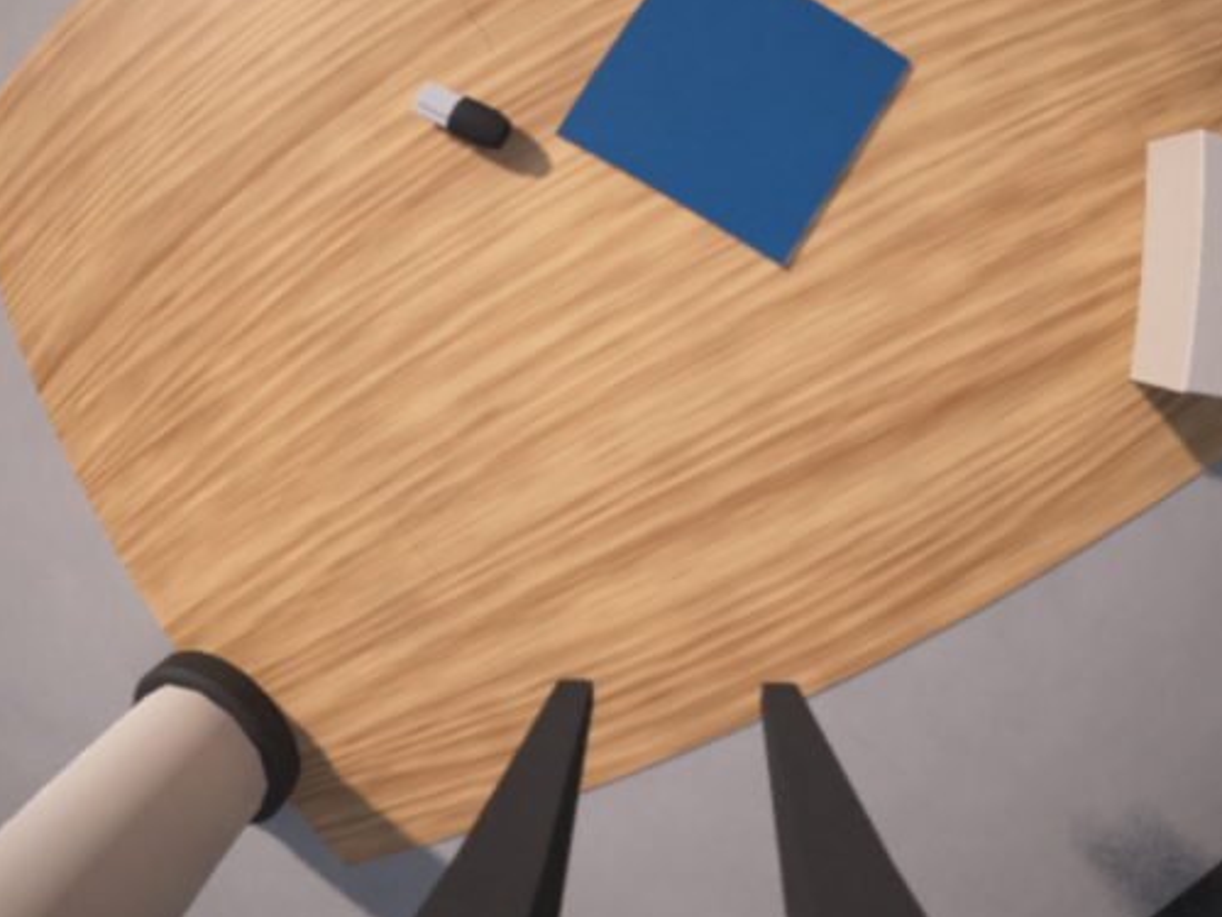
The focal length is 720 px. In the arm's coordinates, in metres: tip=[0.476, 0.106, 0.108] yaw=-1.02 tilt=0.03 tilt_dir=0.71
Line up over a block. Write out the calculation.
Block: pixel (1211, 267)
Spot straight below the gripper: (682, 449)
Error right in the picture ~ 0.180 m
Error up in the picture ~ 0.076 m
Picture right, in the arm's axes = (cos(yaw), sin(yaw)) = (cos(-1.02), sin(-1.02)) = (0.523, -0.852)
Picture up, in the arm's axes = (-sin(yaw), cos(yaw)) = (0.852, 0.523)
Move = error right * picture right + error up * picture up = 0.180 * (0.523, -0.852) + 0.076 * (0.852, 0.523) = (0.159, -0.114) m
Target = tip + move = (0.476, 0.106) + (0.159, -0.114) = (0.635, -0.008) m
Distance to move = sqrt(0.159**2 + (-0.114)**2) = 0.196 m
Already lined up (within 0.02 m)? 0.196 >= 0.02, so no
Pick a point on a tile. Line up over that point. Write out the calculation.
Tile: pixel (734, 96)
Spot straight below the gripper: (682, 449)
Error right in the picture ~ 0.015 m
Error up in the picture ~ 0.121 m
Picture right, in the arm's axes = (cos(yaw), sin(yaw)) = (cos(-1.02), sin(-1.02)) = (0.523, -0.852)
Picture up, in the arm's axes = (-sin(yaw), cos(yaw)) = (0.852, 0.523)
Move = error right * picture right + error up * picture up = 0.015 * (0.523, -0.852) + 0.121 * (0.852, 0.523) = (0.111, 0.051) m
Target = tip + move = (0.476, 0.106) + (0.111, 0.051) = (0.587, 0.157) m
Distance to move = sqrt(0.111**2 + 0.051**2) = 0.122 m
Already lined up (within 0.02 m)? 0.122 >= 0.02, so no
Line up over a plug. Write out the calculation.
Plug: pixel (463, 116)
Spot straight below the gripper: (682, 449)
Error right in the picture ~ -0.073 m
Error up in the picture ~ 0.113 m
Picture right, in the arm's axes = (cos(yaw), sin(yaw)) = (cos(-1.02), sin(-1.02)) = (0.523, -0.852)
Picture up, in the arm's axes = (-sin(yaw), cos(yaw)) = (0.852, 0.523)
Move = error right * picture right + error up * picture up = -0.073 * (0.523, -0.852) + 0.113 * (0.852, 0.523) = (0.058, 0.121) m
Target = tip + move = (0.476, 0.106) + (0.058, 0.121) = (0.534, 0.227) m
Distance to move = sqrt(0.058**2 + 0.121**2) = 0.134 m
Already lined up (within 0.02 m)? 0.134 >= 0.02, so no
